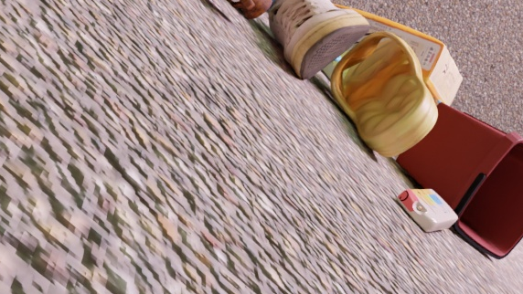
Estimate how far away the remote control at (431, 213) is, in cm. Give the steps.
Edge pixels: (407, 189), (445, 229)
Real size across the line of sight ≈ 4.9 cm
Size in pixels = sqrt((445 - 407)^2 + (229 - 189)^2) = 55 px
Focal length ≈ 840 px
Distance from the camera = focal length * real size / size in pixels = 840 * 4.9 / 55 = 74.8 cm
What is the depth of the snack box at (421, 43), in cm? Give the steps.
Edge pixels: (361, 10), (450, 104)
Real size across the line of sight ≈ 19.4 cm
Size in pixels = sqrt((450 - 361)^2 + (104 - 10)^2) = 129 px
Distance from the camera = focal length * real size / size in pixels = 840 * 19.4 / 129 = 126.3 cm
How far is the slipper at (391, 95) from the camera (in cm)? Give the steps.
Edge pixels: (354, 45), (418, 142)
Real size across the line of sight ≈ 12.5 cm
Size in pixels = sqrt((418 - 354)^2 + (142 - 45)^2) = 116 px
Distance from the camera = focal length * real size / size in pixels = 840 * 12.5 / 116 = 90.5 cm
